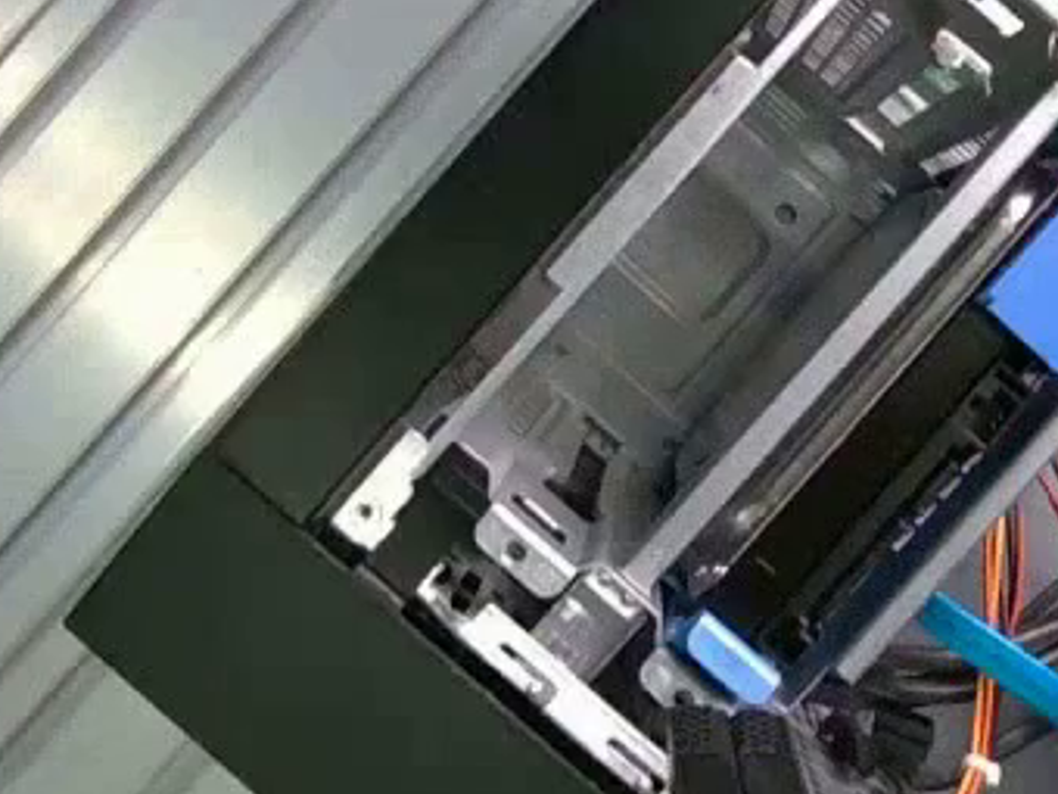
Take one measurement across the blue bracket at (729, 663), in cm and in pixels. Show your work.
True size: about 1.8 cm
Endpoints: (682, 625), (773, 699)
Size in pixels = sqrt((773 - 682)^2 + (699 - 625)^2) = 117 px
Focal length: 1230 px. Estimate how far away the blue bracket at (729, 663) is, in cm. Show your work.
Depth = focal length * true size / size in pixels = 1230 * 1.8 / 117 = 18.9 cm
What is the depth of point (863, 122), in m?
0.341
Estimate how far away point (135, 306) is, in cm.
35.9
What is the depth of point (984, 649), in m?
0.243
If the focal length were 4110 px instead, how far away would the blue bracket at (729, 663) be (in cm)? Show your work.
Depth = focal length * true size / size in pixels = 4110 * 1.8 / 117 = 63.2 cm
